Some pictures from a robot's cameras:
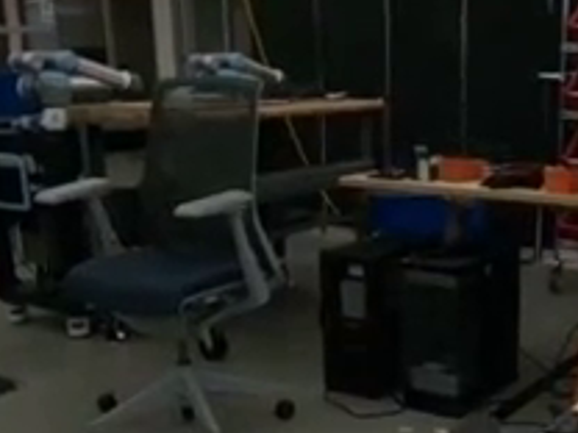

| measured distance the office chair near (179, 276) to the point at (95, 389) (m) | 0.82 |
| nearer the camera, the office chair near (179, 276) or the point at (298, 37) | office chair near (179, 276) |
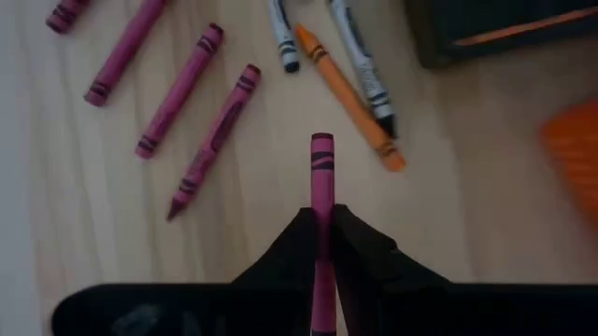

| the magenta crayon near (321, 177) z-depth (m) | 0.10 |
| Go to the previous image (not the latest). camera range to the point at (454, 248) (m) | 3.26 |
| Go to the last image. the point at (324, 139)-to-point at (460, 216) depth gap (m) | 0.05 |
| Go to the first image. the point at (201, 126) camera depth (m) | 3.04 |
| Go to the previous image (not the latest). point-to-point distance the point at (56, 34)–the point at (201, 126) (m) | 3.72 |
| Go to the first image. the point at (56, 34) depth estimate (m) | 6.45 |
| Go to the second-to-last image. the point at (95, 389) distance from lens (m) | 3.46 |
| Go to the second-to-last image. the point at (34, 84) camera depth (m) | 3.88 |
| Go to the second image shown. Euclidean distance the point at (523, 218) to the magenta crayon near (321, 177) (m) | 0.12 |
